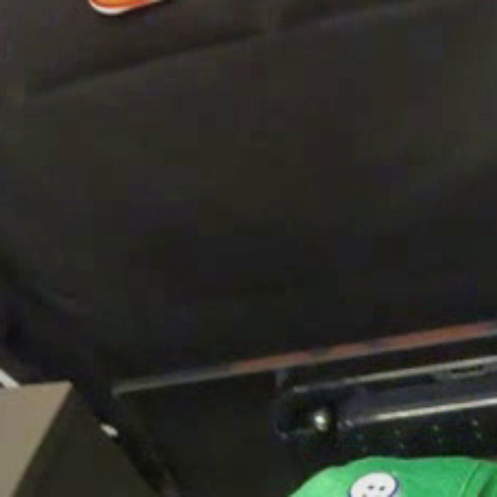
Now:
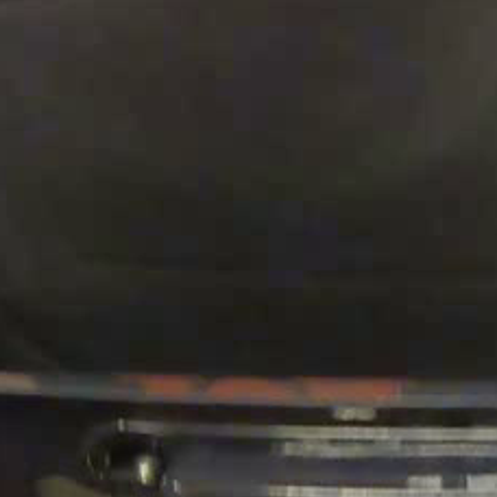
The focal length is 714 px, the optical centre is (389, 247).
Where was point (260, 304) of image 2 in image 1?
[352, 314]
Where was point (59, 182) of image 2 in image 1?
[153, 231]
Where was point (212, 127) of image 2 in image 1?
[285, 164]
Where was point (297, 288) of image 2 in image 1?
[383, 295]
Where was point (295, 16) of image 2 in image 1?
[341, 59]
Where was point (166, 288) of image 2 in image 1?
[265, 313]
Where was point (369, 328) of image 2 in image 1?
[453, 321]
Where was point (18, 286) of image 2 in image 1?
[124, 332]
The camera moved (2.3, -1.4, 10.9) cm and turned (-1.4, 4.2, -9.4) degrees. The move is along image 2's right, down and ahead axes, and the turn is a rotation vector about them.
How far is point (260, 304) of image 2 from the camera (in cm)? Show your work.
Same point in image 1: (352, 314)
Lens distortion: too large to triangulate
Estimated depth ≈ 88.5 cm
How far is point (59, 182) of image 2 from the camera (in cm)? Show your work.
Same point in image 1: (153, 231)
Lens distortion: too large to triangulate
Estimated depth ≈ 82.5 cm
